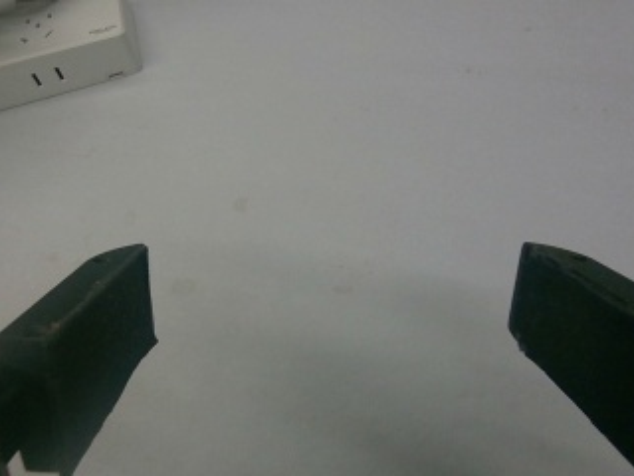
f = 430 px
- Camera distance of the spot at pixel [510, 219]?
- About 6.5 inches from the camera.
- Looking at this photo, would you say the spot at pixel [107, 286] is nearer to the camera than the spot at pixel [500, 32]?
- yes
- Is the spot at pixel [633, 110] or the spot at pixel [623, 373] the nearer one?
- The spot at pixel [623, 373] is the nearer one.
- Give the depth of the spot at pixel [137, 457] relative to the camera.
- It's roughly 4.8 inches from the lens.
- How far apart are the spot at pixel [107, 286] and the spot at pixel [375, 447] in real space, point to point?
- 3.4 inches
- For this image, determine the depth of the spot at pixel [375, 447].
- It's about 4.7 inches away.
